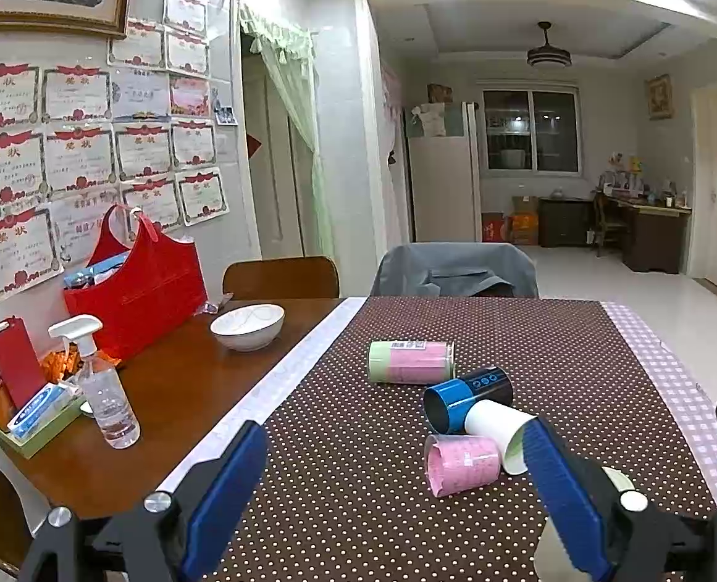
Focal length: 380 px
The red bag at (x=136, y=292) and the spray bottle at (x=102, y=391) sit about 44 cm from each other.
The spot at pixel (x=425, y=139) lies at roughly 371 cm from the camera.
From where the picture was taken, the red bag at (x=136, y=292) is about 85 cm away.
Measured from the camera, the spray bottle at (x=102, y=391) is 47 cm away.
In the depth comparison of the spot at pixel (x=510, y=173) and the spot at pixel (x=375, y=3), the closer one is the spot at pixel (x=375, y=3).
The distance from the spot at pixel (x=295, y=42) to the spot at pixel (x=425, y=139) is 204 cm.
